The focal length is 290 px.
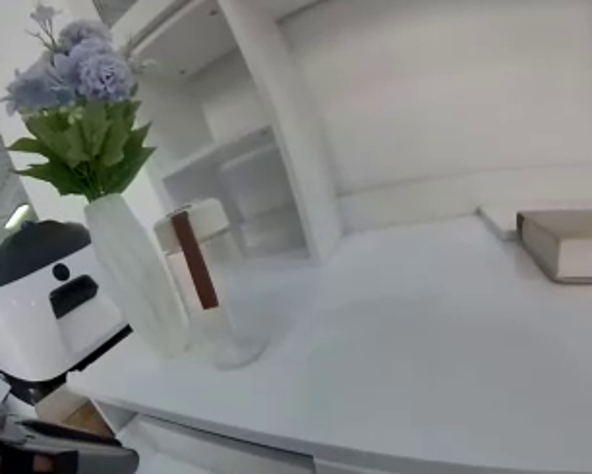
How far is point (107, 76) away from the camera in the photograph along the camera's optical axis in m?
0.207

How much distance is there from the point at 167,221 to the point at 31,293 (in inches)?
25.93

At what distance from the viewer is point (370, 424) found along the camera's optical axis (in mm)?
163

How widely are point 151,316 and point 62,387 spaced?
426 mm

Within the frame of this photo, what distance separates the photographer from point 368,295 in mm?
354

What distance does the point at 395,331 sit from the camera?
0.864ft

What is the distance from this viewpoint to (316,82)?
25.72 inches

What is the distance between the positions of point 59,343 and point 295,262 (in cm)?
64.7

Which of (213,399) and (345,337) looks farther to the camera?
(345,337)

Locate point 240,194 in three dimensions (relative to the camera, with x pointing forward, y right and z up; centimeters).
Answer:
(77.0, -13.7, 11.2)

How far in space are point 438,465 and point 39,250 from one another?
91.2 centimetres

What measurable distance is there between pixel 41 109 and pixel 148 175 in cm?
37.6

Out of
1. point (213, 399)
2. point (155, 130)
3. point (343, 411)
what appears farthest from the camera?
point (155, 130)

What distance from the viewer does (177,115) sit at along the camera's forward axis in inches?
25.86

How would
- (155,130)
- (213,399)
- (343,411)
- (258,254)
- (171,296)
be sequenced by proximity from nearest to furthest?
(343,411), (213,399), (171,296), (155,130), (258,254)

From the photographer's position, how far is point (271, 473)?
10.27 inches

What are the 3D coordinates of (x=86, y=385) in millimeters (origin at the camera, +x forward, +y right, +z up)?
(287, -279, -186)

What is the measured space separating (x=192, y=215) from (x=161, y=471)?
1.367 feet

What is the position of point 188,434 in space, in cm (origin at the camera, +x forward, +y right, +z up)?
(31.3, -13.8, -26.3)

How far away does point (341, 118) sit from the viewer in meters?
0.661

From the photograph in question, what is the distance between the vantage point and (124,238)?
28.9cm

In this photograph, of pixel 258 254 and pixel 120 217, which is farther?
pixel 258 254

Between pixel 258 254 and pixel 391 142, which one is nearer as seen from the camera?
pixel 391 142
